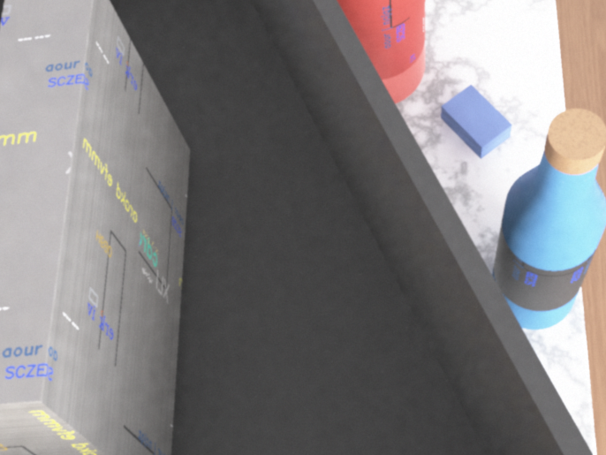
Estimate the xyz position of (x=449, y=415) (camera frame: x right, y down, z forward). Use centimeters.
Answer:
(10.0, 12.8, 71.1)

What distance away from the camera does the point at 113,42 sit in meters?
0.66

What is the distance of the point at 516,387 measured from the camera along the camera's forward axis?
20.38 inches

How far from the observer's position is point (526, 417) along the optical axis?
0.53 metres

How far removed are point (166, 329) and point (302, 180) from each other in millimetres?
167

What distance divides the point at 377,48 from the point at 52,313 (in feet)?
1.07

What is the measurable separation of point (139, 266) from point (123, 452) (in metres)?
0.12

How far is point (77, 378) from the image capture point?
548mm

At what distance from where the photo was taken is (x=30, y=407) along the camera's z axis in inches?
20.06

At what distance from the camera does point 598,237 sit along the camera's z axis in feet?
1.99

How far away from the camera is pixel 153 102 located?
2.377 feet

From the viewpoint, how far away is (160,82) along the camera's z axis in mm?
843

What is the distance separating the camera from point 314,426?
718 mm

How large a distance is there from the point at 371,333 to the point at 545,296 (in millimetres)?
132

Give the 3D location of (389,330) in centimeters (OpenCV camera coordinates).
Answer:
(6.1, 7.3, 74.0)

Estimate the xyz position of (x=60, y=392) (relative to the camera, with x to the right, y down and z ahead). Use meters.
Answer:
(-0.122, 0.083, 0.525)

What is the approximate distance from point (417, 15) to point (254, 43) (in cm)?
16.6
